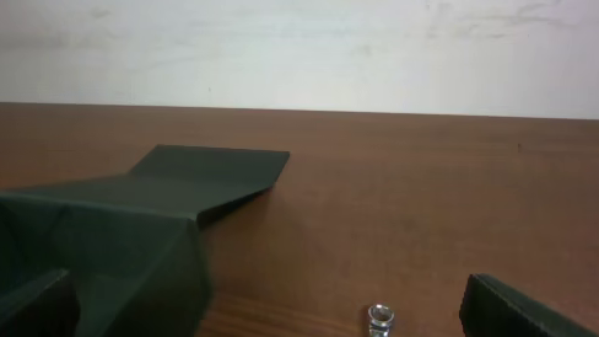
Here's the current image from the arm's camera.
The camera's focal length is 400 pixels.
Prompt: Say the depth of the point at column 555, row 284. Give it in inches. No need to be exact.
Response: 13 in.

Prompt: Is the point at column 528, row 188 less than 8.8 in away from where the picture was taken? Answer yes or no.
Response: No.

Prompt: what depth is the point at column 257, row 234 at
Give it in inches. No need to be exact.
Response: 15 in.

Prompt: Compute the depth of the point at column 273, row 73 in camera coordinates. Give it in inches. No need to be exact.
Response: 25 in.

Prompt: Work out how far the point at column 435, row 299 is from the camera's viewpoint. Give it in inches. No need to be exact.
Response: 12 in.

